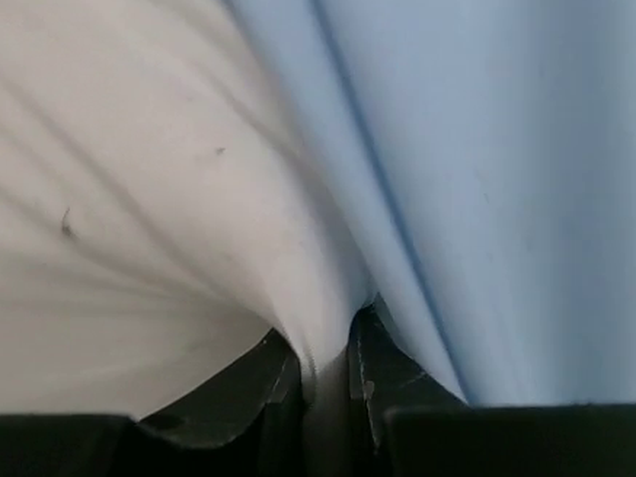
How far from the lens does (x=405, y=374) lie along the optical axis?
92 millimetres

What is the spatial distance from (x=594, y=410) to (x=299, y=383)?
0.229 feet

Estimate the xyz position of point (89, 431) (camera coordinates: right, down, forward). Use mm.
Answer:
(-13, 11, 33)

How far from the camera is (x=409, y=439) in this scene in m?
0.032

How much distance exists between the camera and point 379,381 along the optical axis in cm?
8.8

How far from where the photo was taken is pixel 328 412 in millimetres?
113

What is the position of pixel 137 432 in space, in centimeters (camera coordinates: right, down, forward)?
(-1.1, 1.2, 3.5)

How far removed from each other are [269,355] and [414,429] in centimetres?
7.3

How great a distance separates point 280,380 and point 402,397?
0.020m

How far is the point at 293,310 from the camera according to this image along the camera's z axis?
0.123 m

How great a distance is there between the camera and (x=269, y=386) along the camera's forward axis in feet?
0.291

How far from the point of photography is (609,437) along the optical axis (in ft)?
0.102

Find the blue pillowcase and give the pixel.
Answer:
(539, 153)

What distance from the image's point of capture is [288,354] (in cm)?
10.4

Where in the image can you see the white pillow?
[73, 182]
